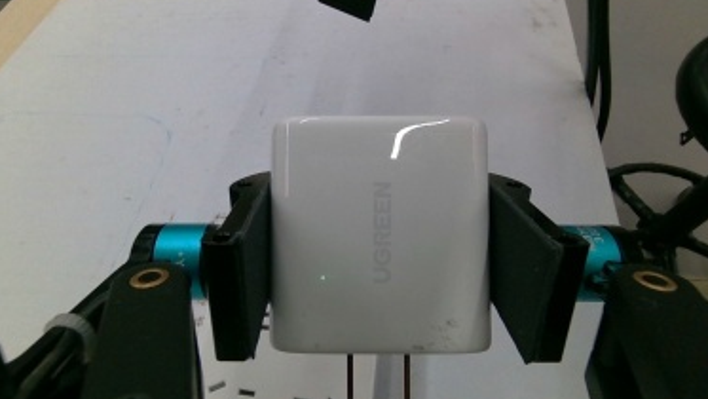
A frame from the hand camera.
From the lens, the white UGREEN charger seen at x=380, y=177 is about 8 centimeters away.
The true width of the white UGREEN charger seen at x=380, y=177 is 4 centimeters.
